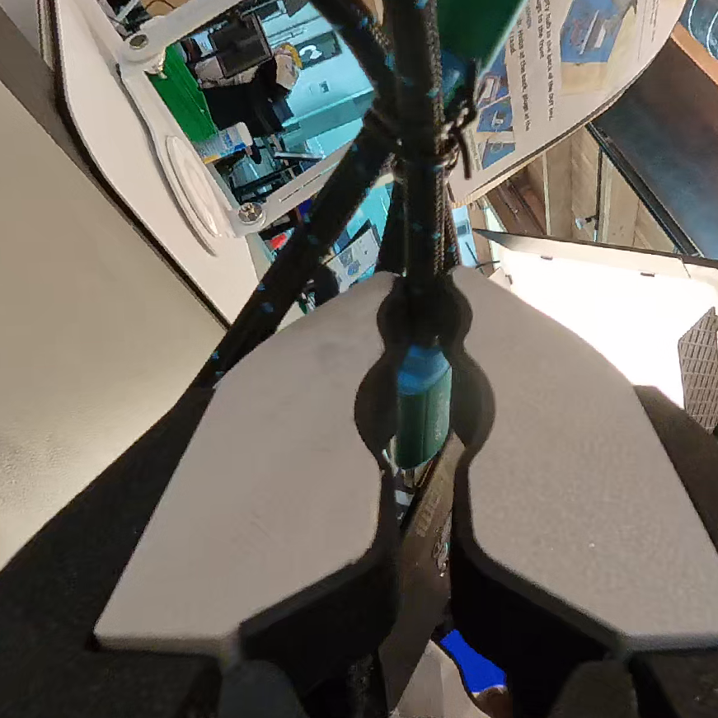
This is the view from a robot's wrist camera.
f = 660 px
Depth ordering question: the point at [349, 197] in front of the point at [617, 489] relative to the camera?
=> No
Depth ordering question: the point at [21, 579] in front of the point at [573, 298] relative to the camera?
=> Yes
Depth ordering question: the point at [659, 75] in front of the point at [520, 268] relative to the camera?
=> No
